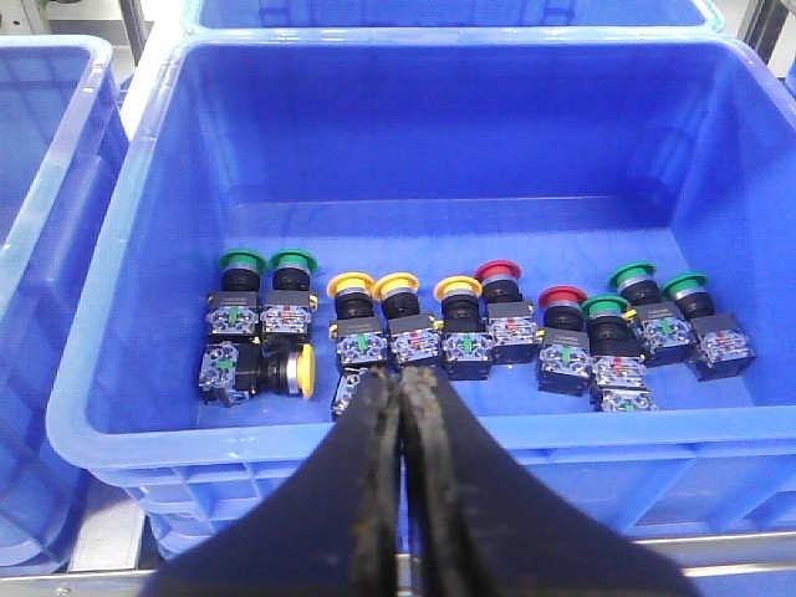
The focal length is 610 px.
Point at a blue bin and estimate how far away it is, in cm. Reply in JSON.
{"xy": [435, 154], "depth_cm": 53.0}
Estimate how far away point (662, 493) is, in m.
0.31
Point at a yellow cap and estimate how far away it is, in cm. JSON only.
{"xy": [352, 279], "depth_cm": 47.2}
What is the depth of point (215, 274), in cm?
48.2
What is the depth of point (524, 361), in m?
0.46
